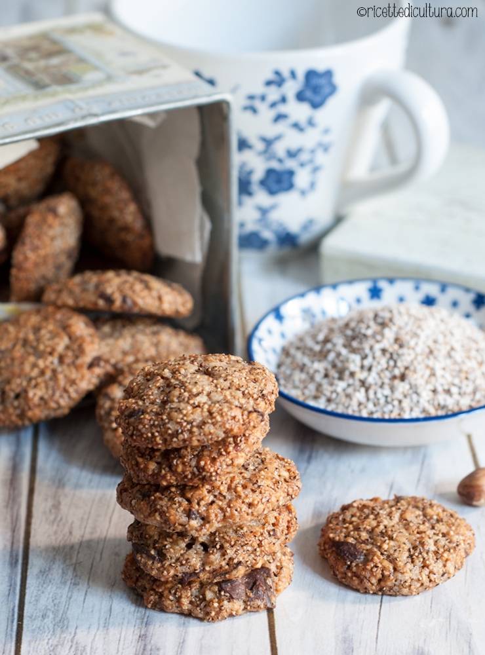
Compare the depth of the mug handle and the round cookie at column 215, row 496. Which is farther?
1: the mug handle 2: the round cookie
1
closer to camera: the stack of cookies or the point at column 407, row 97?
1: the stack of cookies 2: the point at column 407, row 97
1
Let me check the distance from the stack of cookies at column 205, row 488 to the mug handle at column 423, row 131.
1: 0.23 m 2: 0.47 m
1
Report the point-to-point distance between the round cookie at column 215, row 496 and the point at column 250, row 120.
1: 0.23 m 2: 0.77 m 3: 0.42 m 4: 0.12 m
1
